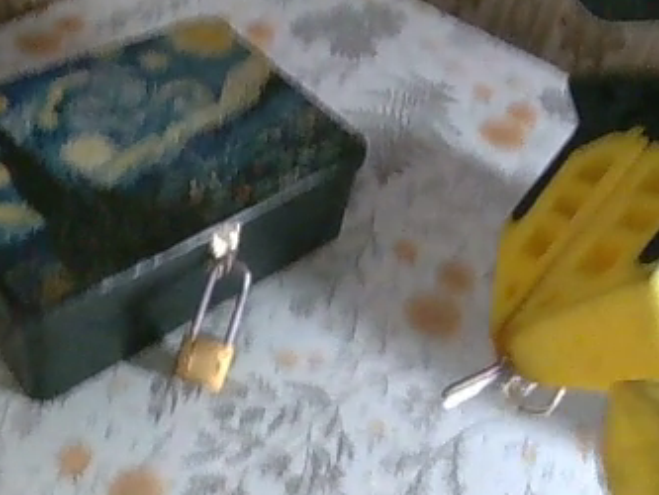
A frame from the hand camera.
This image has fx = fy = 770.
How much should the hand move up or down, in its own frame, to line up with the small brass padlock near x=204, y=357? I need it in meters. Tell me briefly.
It's 0.23 metres down.
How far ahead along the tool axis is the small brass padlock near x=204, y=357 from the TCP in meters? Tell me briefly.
0.27 metres along the approach axis.
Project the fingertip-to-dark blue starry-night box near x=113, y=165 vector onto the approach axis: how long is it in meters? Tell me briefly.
It's 0.33 metres.
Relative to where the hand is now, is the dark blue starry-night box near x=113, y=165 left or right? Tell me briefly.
That's left.
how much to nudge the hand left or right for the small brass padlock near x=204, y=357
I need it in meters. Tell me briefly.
Around 0.03 metres to the left.
